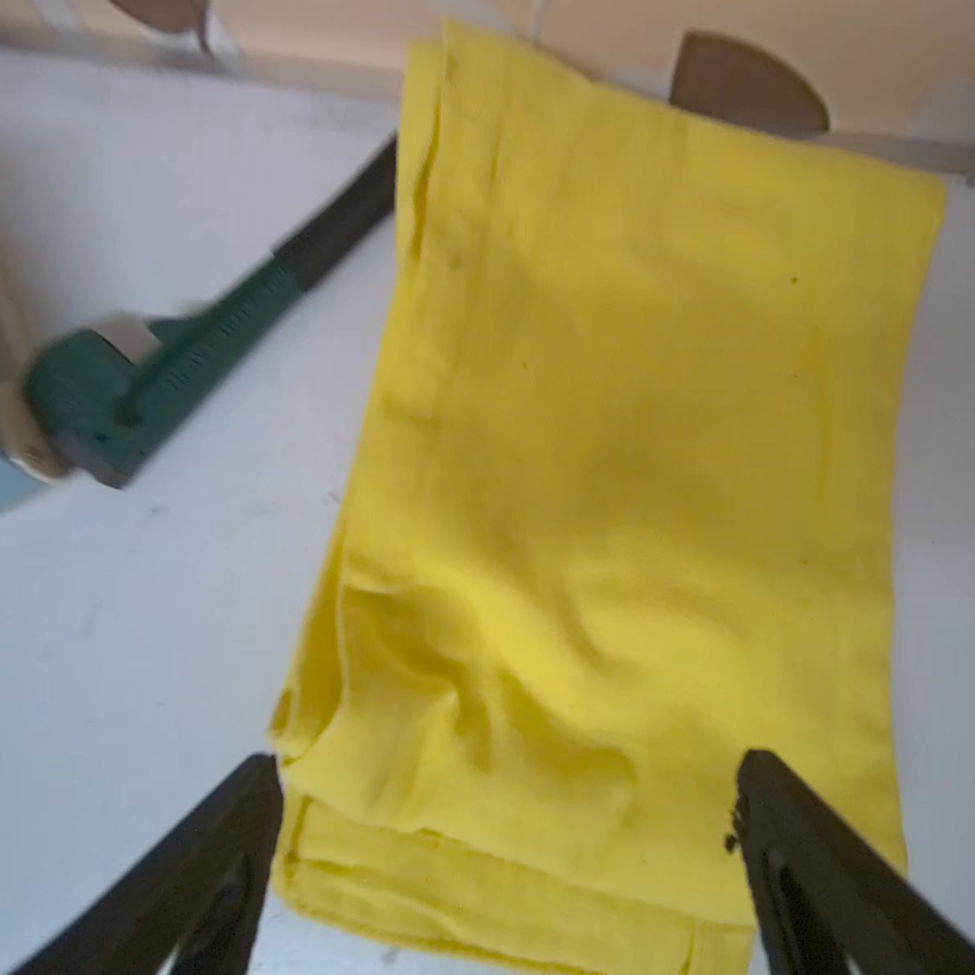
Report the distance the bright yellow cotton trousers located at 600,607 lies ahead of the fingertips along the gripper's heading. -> 0.107 m.
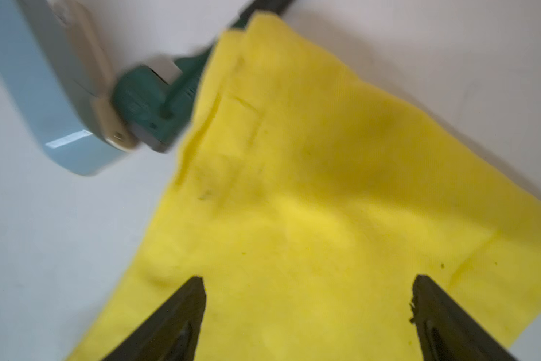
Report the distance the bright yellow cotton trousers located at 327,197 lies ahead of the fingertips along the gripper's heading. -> 0.066 m.
